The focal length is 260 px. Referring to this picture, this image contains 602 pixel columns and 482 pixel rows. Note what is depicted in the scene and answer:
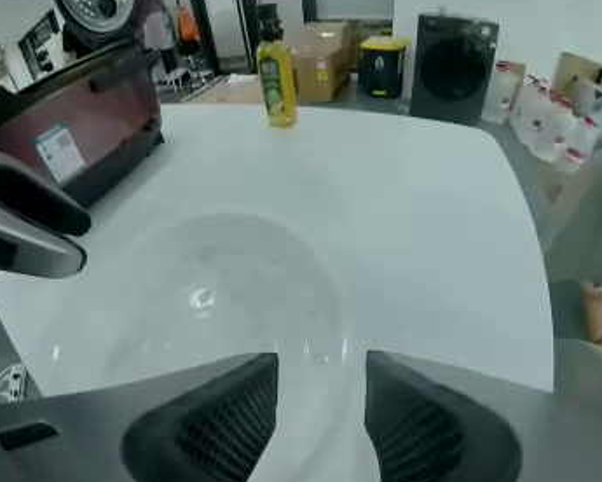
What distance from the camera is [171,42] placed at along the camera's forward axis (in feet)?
9.256

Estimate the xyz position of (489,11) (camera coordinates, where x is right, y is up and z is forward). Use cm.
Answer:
(162.7, 200.6, 148.7)

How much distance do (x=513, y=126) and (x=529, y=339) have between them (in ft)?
8.344

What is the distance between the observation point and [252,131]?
17.61 inches

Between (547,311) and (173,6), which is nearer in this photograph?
(547,311)

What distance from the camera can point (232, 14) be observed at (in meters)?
2.616

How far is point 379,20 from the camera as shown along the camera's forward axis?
2.182m

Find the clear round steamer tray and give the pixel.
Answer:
(208, 289)

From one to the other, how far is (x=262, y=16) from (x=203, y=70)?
12.333 ft

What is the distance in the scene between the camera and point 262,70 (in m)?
0.375

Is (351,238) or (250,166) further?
(250,166)

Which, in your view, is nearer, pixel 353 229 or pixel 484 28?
pixel 353 229

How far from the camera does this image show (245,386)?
86 mm

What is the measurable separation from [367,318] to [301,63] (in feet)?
8.435

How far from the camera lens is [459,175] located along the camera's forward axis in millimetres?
303

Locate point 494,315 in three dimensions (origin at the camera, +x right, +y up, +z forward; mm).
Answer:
(157, -64, 182)

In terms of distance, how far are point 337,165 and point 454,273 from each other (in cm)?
20.7

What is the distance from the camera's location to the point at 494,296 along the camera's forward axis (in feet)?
0.631
